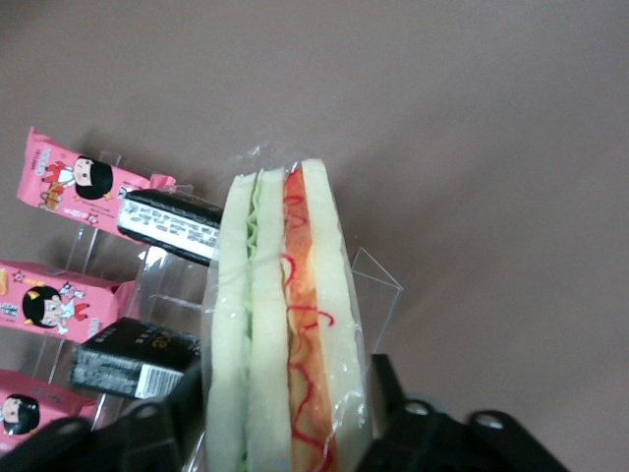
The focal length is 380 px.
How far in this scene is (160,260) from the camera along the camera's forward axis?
0.338 metres

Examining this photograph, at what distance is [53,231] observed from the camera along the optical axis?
349 millimetres

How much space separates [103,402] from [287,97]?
0.986 feet

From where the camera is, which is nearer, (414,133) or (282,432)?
(282,432)

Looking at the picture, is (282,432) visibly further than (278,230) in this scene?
No

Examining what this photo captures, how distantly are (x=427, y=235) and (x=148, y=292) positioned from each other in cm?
25.4

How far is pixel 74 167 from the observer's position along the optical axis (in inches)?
10.91

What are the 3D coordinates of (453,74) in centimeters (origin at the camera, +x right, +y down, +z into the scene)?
(12.0, -14.5, 33.6)

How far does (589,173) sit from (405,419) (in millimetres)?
351

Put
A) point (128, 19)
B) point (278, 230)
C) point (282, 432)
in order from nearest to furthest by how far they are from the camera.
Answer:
point (282, 432)
point (278, 230)
point (128, 19)

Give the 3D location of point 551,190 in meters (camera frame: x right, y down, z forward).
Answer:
(0.215, -0.043, 0.347)

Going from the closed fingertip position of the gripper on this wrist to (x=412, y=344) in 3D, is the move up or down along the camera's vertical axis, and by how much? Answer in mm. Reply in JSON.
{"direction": "down", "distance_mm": 50}

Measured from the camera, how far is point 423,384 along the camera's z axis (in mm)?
366

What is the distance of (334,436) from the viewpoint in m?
0.112

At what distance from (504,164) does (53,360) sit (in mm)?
460

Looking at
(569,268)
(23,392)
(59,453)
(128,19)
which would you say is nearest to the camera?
(59,453)

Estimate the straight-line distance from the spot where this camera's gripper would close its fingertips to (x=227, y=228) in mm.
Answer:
66

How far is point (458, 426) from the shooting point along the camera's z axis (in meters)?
0.105

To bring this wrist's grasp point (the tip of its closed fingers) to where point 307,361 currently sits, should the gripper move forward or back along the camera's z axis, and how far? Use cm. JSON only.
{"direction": "back", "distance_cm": 2.9}

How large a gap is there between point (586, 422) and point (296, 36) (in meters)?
0.461

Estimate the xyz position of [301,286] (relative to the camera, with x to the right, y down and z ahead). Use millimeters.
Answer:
(-7, 19, 144)

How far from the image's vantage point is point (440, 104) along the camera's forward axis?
0.339 meters

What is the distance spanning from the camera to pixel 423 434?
0.092 meters

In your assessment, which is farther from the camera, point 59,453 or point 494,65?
point 494,65

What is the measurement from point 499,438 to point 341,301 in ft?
0.216

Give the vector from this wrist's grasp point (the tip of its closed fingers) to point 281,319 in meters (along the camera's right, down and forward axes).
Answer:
(-0.004, -0.024, -0.019)

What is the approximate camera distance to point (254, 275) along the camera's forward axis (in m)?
0.148
